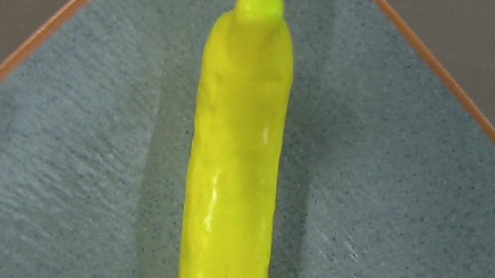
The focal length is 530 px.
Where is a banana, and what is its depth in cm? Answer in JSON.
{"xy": [245, 82], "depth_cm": 18.3}
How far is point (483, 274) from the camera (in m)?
0.235
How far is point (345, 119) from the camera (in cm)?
22.7
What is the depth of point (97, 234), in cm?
20.3
